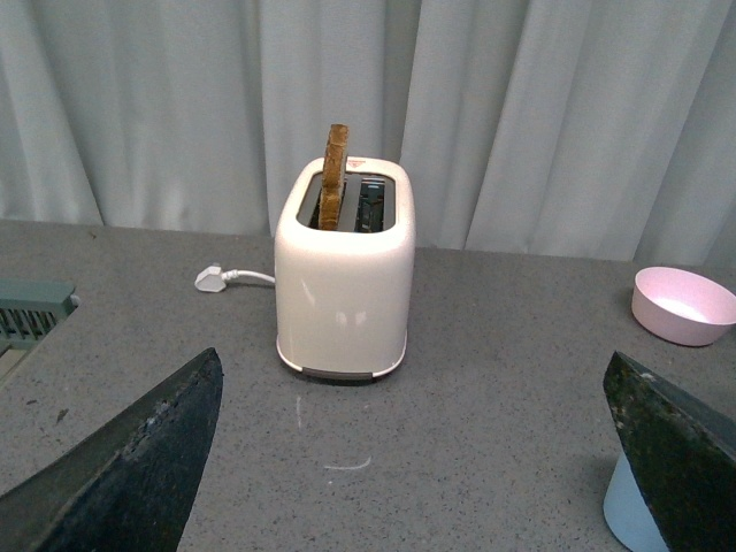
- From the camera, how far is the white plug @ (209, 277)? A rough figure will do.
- 0.58 m
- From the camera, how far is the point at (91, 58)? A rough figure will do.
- 0.59 m
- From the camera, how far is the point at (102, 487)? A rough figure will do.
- 0.06 m
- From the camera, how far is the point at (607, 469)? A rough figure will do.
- 0.40 m
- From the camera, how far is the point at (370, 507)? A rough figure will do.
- 0.36 m
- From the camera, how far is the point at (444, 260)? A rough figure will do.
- 0.68 m
